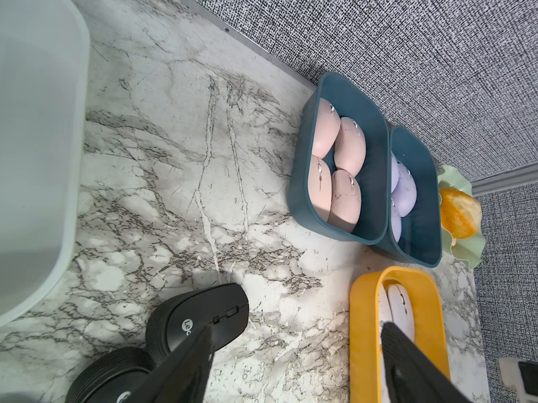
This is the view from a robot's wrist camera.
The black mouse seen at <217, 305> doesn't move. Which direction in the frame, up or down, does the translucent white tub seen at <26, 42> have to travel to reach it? down
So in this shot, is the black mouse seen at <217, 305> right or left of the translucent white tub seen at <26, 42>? right
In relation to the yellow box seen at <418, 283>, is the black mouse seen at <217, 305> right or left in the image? left
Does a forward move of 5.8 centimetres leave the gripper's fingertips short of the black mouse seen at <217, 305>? yes
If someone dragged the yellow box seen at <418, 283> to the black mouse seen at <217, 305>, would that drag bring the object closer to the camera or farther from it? closer
